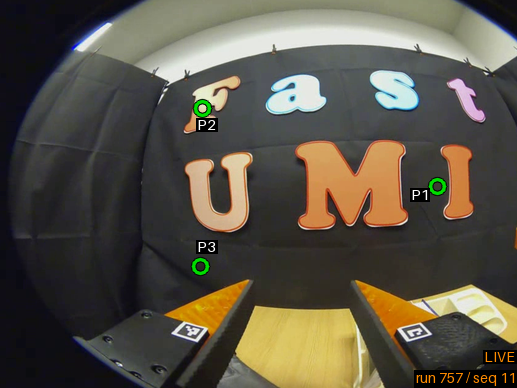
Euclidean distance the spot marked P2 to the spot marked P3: 88.9 cm.
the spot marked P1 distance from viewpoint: 47.9 cm.
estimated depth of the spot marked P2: 93.1 cm.
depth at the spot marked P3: 84.3 cm.
